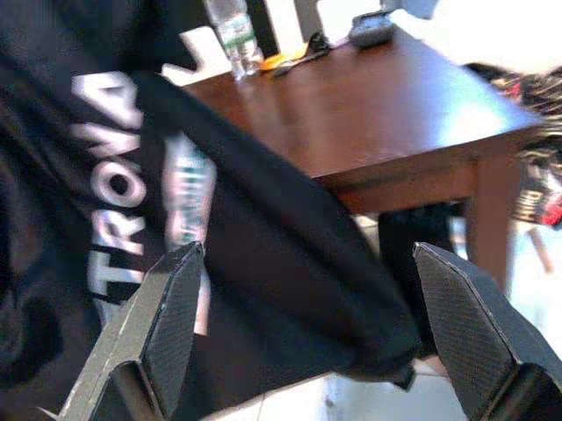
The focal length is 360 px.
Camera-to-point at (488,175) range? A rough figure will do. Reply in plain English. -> That's 14 inches.
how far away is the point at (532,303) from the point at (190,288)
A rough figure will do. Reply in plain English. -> The distance is about 41 inches.
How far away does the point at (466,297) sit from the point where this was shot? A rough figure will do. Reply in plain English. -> 3 inches, roughly.
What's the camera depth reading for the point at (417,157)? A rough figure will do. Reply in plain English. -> Approximately 14 inches.
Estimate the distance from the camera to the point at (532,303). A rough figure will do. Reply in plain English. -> The point at (532,303) sits about 34 inches away.
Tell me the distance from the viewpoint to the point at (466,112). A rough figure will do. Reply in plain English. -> The point at (466,112) sits about 15 inches away.
